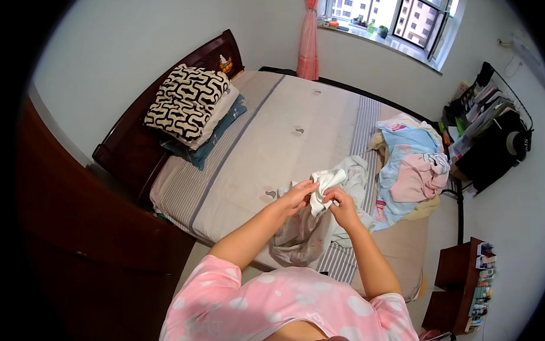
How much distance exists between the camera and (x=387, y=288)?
308 millimetres

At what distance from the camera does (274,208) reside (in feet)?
1.509

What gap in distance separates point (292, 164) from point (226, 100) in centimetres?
69.9

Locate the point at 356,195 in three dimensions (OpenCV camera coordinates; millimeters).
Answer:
(527, 159, 1047)

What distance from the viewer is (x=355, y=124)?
1.439m

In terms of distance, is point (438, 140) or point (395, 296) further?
point (438, 140)

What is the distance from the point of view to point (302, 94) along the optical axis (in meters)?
1.710

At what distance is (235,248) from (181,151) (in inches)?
47.51

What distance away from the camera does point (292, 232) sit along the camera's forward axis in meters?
0.708

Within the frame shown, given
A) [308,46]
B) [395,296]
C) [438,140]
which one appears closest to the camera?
[395,296]

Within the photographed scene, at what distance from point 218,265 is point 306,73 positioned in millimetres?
2472

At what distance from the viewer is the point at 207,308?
0.665 feet

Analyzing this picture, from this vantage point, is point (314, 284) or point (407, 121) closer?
point (314, 284)

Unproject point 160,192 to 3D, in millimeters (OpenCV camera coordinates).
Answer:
(-919, 165, 1280)

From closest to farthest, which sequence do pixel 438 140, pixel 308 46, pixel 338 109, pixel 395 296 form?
pixel 395 296
pixel 438 140
pixel 338 109
pixel 308 46

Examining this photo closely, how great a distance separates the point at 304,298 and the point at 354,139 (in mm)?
1356

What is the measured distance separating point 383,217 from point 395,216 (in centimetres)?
8.5

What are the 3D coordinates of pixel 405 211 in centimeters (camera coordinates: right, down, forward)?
(89.9, 27.5, 96.9)

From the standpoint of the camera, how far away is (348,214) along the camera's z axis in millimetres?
425

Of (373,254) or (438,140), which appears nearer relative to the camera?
(373,254)

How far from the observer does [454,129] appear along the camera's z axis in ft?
4.738

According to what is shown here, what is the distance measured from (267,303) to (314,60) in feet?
8.574

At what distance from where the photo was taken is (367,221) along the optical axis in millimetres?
969
